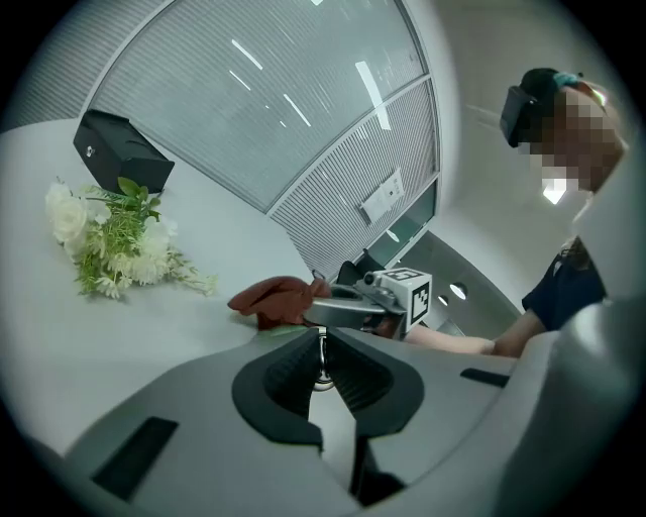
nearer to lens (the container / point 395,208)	container
